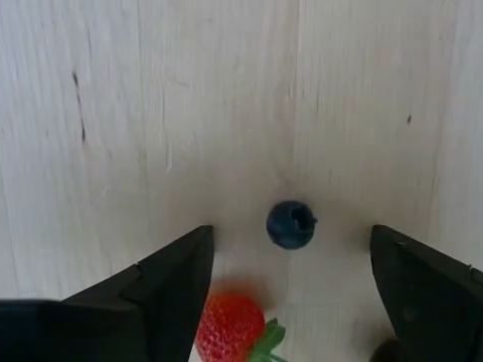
As the crow flies, the strawberry at pixel column 229, row 329 to the dark berry at pixel column 291, row 223 is 0.04m.
The distance between the lens and the dark berry is 0.10m.
